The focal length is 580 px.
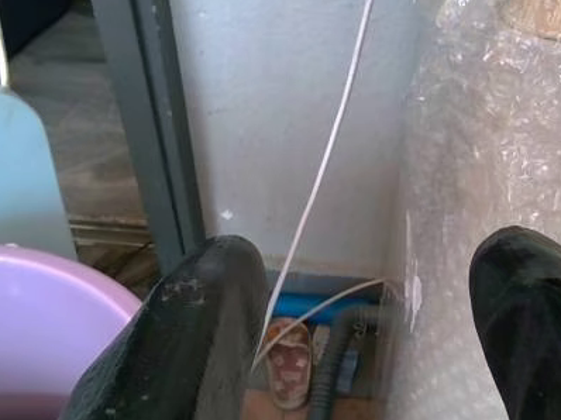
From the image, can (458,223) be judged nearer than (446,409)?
Yes

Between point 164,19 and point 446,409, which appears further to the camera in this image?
point 164,19

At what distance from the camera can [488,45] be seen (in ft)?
0.59

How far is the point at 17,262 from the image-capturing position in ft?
1.16

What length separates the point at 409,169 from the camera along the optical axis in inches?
10.03

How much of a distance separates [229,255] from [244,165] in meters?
0.83

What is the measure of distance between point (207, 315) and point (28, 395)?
0.40 m

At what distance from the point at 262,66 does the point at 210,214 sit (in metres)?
0.28

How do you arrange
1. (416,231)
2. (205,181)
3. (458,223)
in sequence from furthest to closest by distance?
(205,181) → (416,231) → (458,223)

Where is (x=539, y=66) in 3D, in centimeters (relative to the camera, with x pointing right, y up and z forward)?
(8.0, 4.4, 17.2)

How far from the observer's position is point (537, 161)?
0.19m

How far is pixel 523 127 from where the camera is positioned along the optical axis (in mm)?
185

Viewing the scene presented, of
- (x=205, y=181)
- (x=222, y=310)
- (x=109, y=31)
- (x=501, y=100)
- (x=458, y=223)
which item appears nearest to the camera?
(x=222, y=310)

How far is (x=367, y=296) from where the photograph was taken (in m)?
0.98

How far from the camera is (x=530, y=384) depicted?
0.244 ft

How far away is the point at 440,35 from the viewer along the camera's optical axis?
199 millimetres

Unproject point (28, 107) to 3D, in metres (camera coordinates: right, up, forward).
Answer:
(-0.177, 0.072, 0.425)

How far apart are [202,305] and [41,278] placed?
0.31 meters

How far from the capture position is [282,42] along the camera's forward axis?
78.9 centimetres

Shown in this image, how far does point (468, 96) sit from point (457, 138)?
0.02 m

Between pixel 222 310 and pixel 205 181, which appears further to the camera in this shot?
pixel 205 181

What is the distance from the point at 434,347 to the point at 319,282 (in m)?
0.73

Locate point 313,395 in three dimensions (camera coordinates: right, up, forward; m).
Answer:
(0.054, -0.296, 0.901)
